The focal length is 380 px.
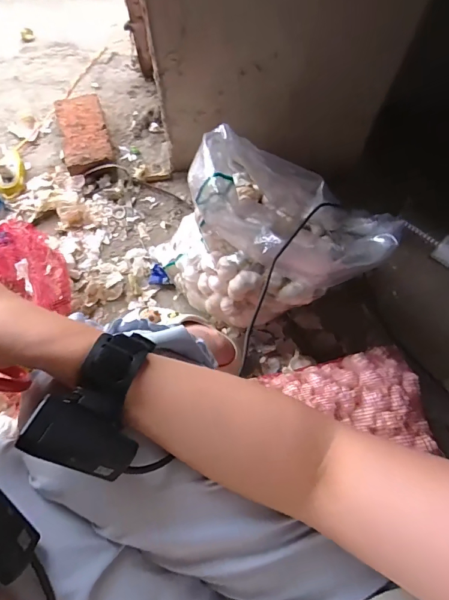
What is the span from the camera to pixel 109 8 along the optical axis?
1.36 metres

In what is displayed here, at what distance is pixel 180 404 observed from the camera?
26.4cm

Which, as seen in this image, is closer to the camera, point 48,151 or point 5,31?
point 48,151

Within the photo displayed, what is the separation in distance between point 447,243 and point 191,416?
759 millimetres

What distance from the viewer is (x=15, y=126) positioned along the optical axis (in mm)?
984

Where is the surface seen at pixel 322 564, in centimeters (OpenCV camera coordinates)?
(7.8, 21.2, 30.7)

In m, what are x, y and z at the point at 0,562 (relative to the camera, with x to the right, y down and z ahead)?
(-0.146, 0.170, 0.248)

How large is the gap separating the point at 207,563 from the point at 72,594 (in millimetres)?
98

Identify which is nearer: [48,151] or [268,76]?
[268,76]

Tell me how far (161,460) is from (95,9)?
1.65 meters

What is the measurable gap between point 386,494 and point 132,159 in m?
0.92

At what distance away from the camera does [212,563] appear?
29.5 centimetres

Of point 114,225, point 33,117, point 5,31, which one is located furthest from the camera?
point 5,31

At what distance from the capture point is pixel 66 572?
0.905 feet

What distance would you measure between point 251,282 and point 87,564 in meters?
0.43

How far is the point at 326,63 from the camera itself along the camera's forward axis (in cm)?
70.9

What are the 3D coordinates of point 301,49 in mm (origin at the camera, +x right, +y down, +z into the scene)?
(138, -447, 683)

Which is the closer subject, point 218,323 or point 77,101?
point 218,323

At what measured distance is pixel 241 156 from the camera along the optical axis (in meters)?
0.58

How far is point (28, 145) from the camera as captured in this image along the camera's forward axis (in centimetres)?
97.1

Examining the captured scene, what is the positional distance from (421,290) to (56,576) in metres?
0.81

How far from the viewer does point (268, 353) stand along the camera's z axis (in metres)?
0.78

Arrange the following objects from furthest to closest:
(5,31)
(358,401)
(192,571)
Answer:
(5,31) > (358,401) > (192,571)
